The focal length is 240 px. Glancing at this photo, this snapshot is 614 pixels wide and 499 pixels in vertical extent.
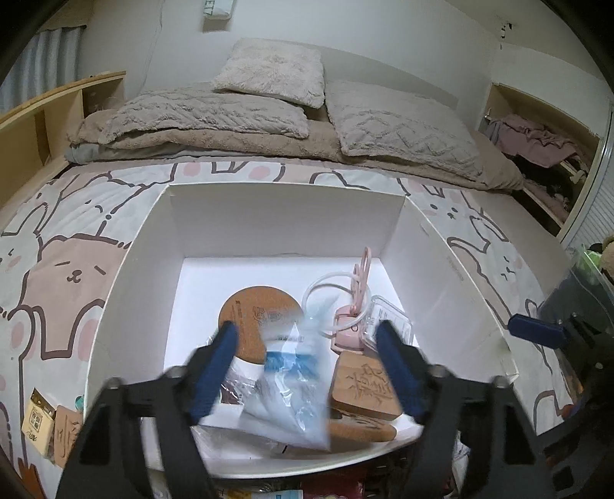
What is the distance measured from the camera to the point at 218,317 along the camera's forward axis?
0.818ft

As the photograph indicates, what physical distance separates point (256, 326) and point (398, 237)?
0.228m

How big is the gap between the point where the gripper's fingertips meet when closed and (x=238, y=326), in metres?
0.140

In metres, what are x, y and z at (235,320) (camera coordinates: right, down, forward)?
(-0.077, 0.064, 0.249)

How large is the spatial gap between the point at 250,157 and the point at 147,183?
0.961 feet

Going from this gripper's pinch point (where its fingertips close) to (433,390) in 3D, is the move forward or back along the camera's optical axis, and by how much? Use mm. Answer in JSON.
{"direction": "back", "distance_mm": 64}

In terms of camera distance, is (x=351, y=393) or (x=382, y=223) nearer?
(x=351, y=393)

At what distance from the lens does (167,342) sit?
222mm

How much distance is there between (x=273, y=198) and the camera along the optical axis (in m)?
0.267

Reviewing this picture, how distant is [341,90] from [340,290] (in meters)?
0.835

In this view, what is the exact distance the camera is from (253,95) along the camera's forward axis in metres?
0.634

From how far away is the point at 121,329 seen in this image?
13.2 centimetres

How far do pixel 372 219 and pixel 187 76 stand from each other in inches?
41.75

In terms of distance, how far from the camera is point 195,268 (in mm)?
301

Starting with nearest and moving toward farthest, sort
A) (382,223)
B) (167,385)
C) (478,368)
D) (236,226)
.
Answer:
(167,385), (478,368), (236,226), (382,223)

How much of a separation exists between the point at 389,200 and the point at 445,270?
12.0cm

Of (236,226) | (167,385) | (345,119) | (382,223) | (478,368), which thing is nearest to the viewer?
(167,385)

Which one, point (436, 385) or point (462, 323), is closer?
point (436, 385)

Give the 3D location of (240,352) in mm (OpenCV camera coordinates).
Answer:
(-68, 93, 228)

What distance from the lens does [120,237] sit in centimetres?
32.3

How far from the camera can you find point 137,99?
465mm

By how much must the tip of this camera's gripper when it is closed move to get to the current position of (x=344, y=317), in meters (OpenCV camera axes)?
(0.046, 0.027, 0.130)

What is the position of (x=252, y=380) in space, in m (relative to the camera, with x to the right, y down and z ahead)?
(-0.051, 0.114, 0.206)

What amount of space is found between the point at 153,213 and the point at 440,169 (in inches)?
35.50

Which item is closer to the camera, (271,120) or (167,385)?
(167,385)

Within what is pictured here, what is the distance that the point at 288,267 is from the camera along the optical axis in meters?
0.327

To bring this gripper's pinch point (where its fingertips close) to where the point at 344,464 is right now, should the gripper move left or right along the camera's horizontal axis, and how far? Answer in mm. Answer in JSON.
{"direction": "right", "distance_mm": 20}
